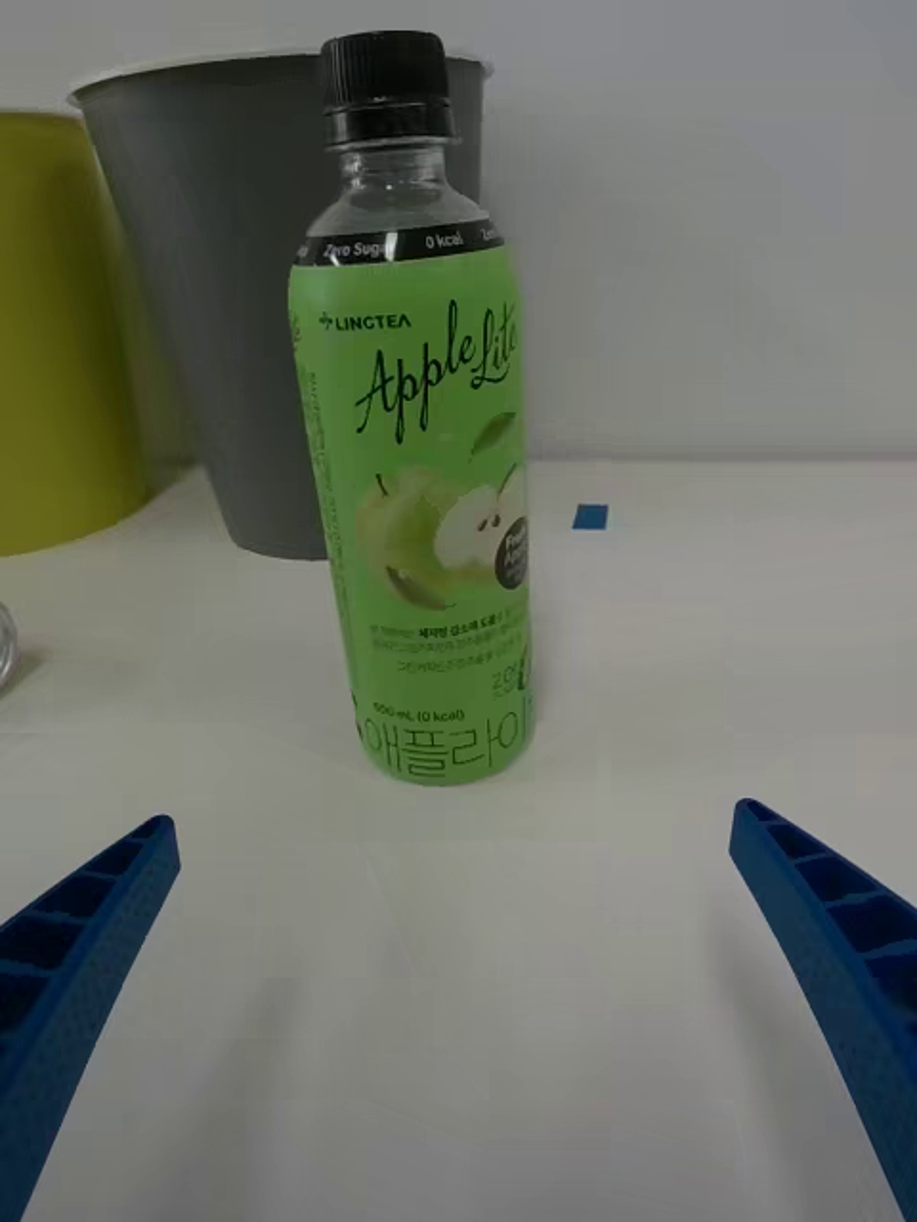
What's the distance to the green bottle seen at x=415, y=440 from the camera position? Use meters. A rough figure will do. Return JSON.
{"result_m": 0.19}
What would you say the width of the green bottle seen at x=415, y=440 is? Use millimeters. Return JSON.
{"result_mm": 60}
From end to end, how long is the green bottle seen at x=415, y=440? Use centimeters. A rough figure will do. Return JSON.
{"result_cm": 20}
